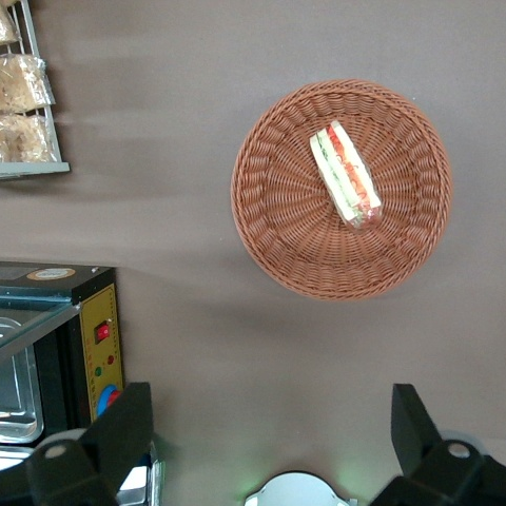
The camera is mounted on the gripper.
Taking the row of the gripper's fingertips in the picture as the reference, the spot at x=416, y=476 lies below it.
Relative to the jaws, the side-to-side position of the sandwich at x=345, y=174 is 62 mm to the right.
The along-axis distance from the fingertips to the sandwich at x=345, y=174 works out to 353 mm.
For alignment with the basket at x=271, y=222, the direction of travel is left.
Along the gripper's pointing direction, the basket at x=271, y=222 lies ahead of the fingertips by 447 mm.
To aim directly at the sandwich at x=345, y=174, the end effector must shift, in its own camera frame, up.
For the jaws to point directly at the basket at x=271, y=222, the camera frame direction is up.
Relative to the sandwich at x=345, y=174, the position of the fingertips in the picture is lower.
